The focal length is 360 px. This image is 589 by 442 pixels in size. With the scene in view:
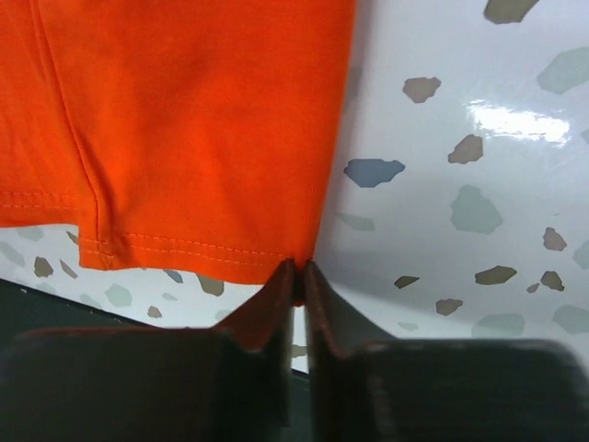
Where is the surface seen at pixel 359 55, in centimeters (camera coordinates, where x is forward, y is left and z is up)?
(10.5, -1.7, 5.0)

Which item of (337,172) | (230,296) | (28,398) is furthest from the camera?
(230,296)

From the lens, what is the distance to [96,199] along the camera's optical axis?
155 mm

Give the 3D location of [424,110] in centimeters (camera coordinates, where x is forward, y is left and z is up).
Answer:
(10.8, -3.7, 3.5)

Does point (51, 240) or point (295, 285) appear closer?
point (295, 285)

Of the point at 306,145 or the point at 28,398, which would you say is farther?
the point at 306,145

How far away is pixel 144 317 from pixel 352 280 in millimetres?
129

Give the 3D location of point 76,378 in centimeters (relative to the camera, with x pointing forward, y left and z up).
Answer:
(3.1, 2.0, -1.3)

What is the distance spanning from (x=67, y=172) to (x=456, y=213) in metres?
0.16

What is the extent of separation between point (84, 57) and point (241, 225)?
8.0 cm

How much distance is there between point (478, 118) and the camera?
0.10 meters

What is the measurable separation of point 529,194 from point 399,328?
0.08 metres

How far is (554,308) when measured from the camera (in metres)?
0.13

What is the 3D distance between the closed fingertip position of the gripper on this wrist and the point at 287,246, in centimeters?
1.2

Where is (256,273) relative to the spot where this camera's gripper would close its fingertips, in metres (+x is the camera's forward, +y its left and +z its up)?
(0.005, 0.018, -0.002)

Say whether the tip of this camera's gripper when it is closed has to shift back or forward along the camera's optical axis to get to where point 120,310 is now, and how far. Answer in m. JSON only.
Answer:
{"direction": "forward", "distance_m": 0.062}

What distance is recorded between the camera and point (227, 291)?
176 mm

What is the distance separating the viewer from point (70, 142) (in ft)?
0.47

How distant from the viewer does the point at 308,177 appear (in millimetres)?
125

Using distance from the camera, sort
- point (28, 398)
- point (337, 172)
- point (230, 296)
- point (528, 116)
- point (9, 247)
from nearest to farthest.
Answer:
1. point (28, 398)
2. point (528, 116)
3. point (337, 172)
4. point (230, 296)
5. point (9, 247)

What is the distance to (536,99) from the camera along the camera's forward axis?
9.9 centimetres

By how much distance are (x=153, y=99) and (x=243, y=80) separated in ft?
0.12

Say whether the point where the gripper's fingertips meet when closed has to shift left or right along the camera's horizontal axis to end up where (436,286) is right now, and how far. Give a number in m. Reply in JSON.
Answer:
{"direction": "right", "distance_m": 0.055}

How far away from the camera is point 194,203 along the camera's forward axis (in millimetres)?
144

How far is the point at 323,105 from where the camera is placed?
112 mm

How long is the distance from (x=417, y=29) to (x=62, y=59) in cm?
12.0

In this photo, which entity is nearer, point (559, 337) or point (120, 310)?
point (559, 337)
